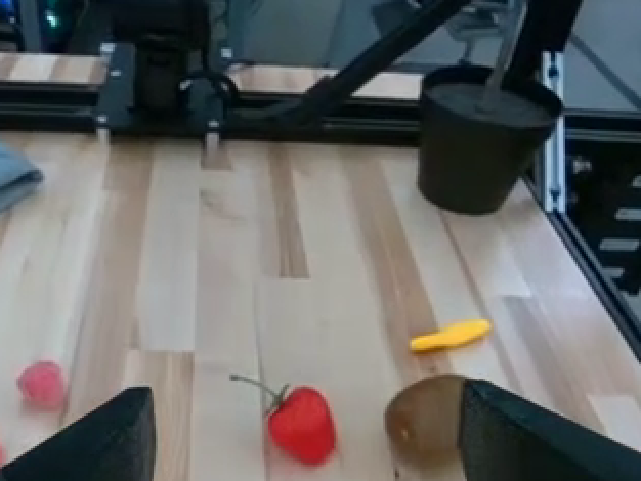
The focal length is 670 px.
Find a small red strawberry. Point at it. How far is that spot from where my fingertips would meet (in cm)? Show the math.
Where the fingertips would meet: at (303, 413), depth ≈ 11.0 cm
Small red strawberry: at (302, 426), depth ≈ 38.1 cm
Ahead = object depth − fingertip depth = 38.1 − 11.0 = 27.1 cm
Right of the fingertips ≈ 2.4 cm
Down from the fingertips ≈ 5.5 cm
Distance = √(ahead² + right² + down²) = √(27.1² + 2.4² + 5.5²) = 27.8 cm
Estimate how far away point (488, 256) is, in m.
0.566
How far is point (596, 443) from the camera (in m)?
0.081
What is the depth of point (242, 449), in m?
0.400
